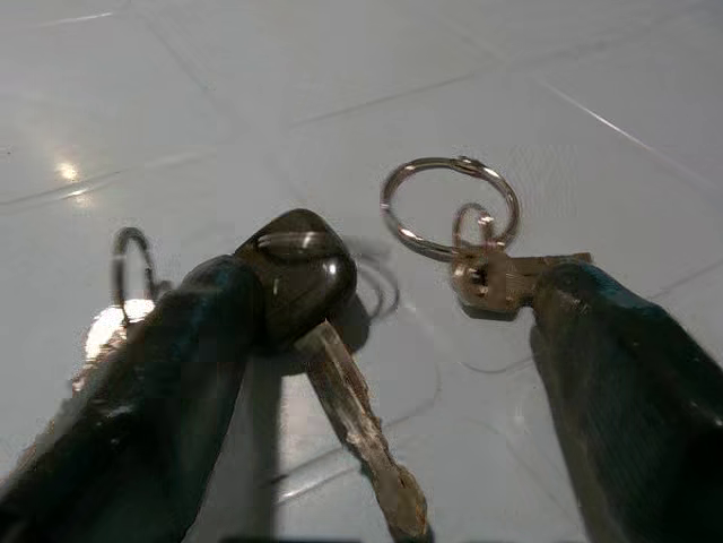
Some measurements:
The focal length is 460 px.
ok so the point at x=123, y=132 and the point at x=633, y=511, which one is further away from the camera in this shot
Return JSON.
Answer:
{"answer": "point at x=123, y=132"}
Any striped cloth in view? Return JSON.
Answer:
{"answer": false}
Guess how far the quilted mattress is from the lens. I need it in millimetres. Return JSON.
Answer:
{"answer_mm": null}
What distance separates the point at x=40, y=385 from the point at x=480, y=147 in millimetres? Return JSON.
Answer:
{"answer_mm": 138}
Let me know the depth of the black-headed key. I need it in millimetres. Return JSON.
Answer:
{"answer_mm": 102}
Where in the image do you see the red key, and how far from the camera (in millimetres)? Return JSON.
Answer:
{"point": null, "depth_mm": null}
